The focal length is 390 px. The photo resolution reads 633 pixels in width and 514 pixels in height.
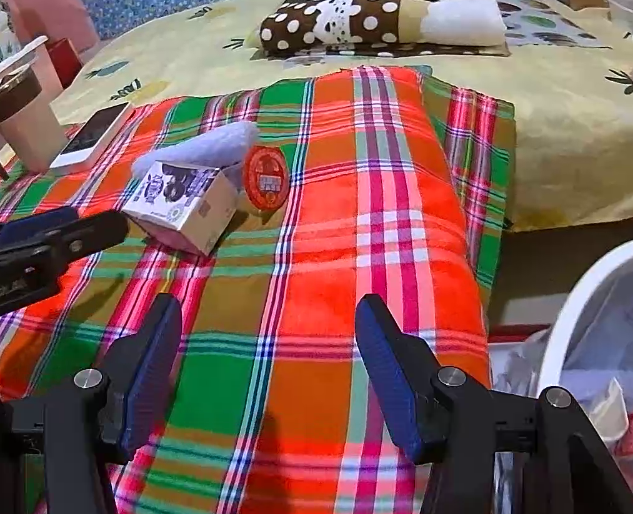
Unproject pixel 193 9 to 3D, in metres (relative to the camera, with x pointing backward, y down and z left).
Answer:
(-1.126, -0.888, 0.424)

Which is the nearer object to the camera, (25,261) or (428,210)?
(25,261)

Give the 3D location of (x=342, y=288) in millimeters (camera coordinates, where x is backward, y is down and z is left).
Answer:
(-220, 18, -15)

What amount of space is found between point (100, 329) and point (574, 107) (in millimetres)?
616

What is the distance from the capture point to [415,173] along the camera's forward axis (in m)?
0.269

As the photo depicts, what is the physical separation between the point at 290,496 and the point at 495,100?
1.557 ft

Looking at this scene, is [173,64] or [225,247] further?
[173,64]

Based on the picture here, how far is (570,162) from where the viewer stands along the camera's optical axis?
452 mm

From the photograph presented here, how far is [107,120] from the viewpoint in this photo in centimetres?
43.0

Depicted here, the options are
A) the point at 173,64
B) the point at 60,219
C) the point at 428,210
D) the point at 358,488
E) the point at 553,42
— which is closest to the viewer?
the point at 358,488

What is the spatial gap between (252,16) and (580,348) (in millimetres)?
1111

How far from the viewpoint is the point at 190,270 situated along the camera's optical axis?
250 millimetres

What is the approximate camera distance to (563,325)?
0.178 meters

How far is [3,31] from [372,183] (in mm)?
1270

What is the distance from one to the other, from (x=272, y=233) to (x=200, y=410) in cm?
12.5

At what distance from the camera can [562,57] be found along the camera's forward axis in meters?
0.533

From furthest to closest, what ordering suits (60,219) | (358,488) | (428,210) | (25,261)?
(428,210) → (60,219) → (358,488) → (25,261)

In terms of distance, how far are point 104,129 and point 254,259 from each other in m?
0.329

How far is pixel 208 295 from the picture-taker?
0.765 ft

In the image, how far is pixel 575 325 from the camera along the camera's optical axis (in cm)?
18.1

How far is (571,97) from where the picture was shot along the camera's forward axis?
17.61 inches

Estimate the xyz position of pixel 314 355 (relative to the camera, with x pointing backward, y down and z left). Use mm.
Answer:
(-198, 52, 0)

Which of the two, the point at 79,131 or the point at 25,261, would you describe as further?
the point at 79,131
